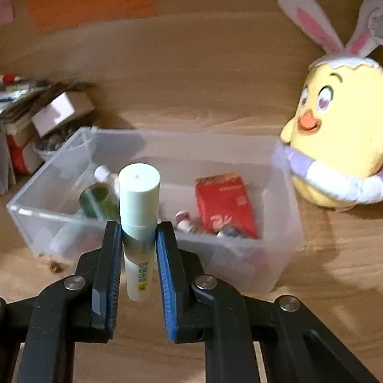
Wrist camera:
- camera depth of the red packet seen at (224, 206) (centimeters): 29.8
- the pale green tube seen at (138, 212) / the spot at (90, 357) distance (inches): 6.5
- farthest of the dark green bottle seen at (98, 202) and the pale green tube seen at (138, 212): dark green bottle
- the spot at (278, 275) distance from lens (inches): 8.5
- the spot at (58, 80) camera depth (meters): 0.379
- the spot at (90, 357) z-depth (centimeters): 18.4
